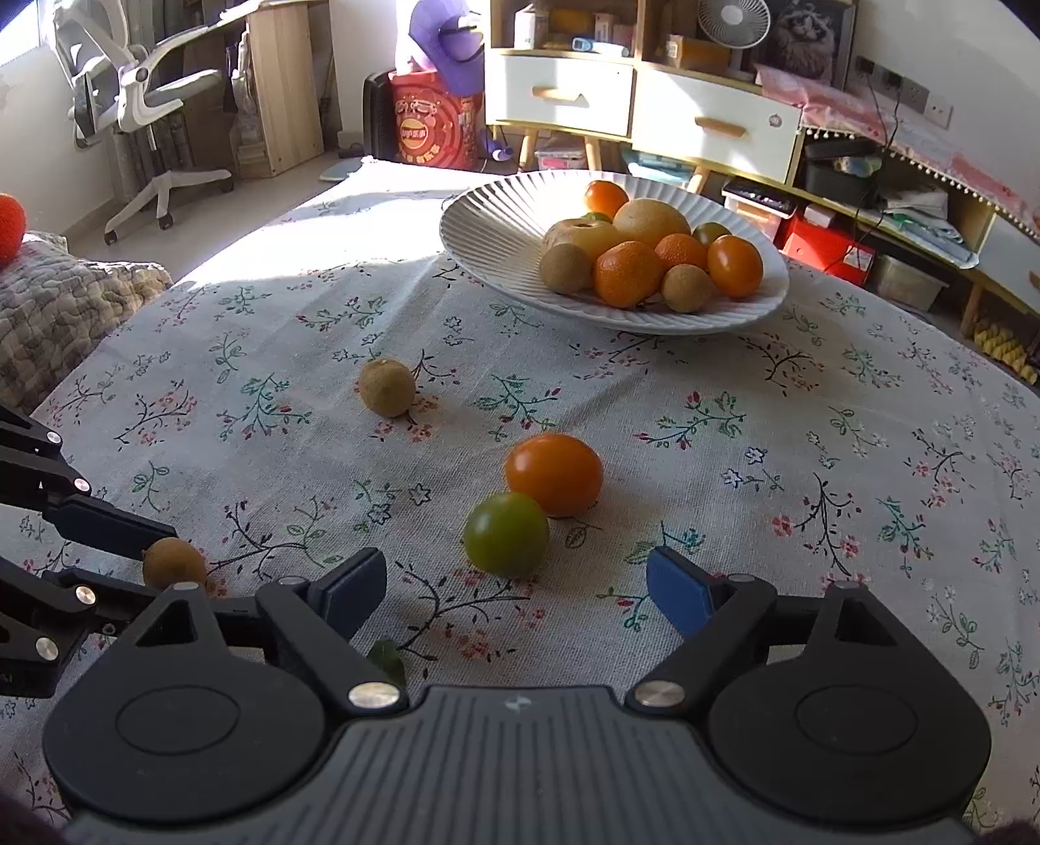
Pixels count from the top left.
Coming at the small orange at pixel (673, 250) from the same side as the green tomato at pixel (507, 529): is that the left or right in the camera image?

Left

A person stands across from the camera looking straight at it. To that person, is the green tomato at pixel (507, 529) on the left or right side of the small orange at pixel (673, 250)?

Right

